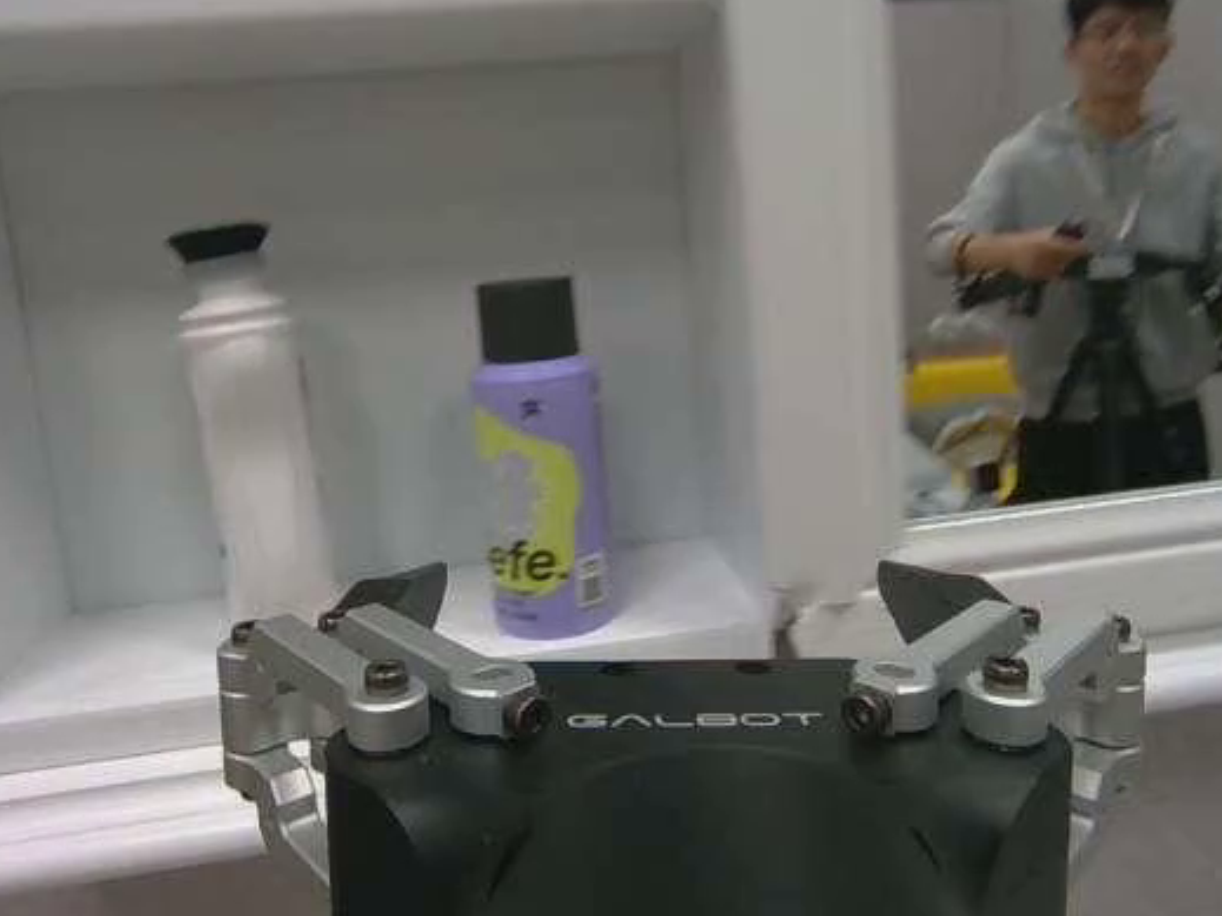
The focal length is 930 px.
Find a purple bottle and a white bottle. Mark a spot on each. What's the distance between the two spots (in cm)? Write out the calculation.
Purple bottle: at (540, 458), depth: about 30.7 cm
White bottle: at (248, 415), depth: about 31.0 cm
Gap in the image plane: about 9.9 cm
Depth gap = 31.0 - 30.7 = 0.3 cm
Distance = sqrt(gap in the image plane^2 + depth gap^2) = sqrt(9.9^2 + 0.3^2) = 9.9 cm
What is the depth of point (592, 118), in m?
0.38
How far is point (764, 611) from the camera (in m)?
0.30
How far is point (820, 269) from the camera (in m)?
0.28
